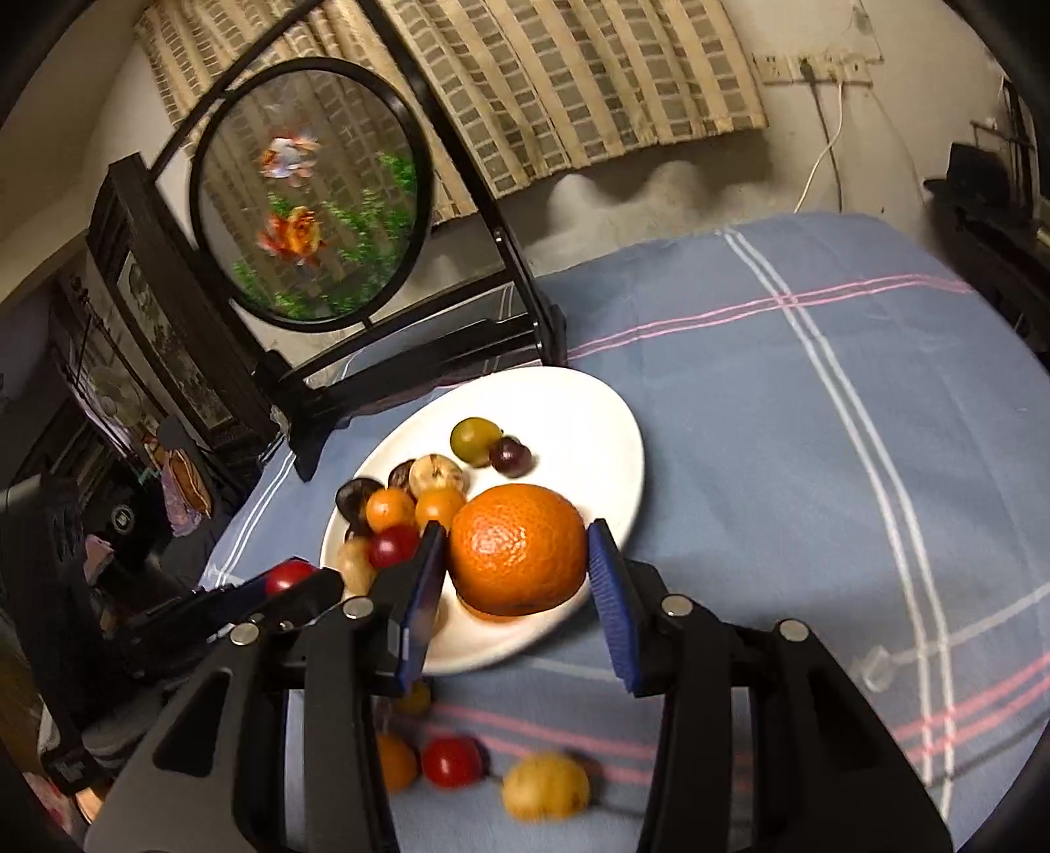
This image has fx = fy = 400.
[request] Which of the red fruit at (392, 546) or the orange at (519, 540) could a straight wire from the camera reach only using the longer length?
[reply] the red fruit
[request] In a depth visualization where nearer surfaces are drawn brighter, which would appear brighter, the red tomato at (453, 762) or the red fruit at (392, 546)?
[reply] the red tomato
